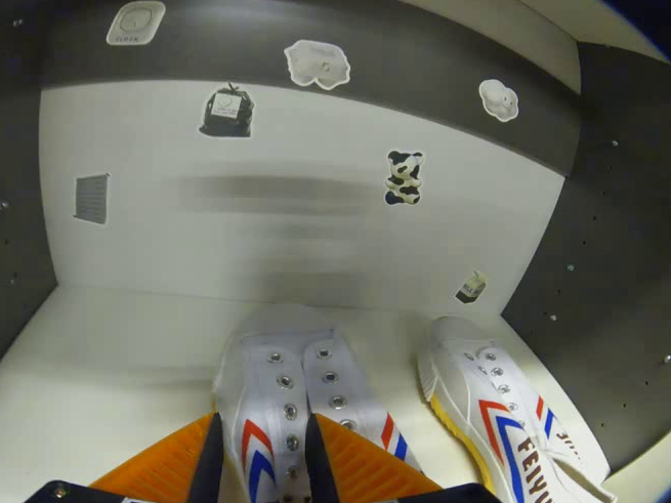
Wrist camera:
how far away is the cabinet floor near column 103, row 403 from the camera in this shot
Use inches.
It's about 5.8 inches away.
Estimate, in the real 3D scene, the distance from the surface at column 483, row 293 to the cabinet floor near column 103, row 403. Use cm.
About 37.5 centimetres.
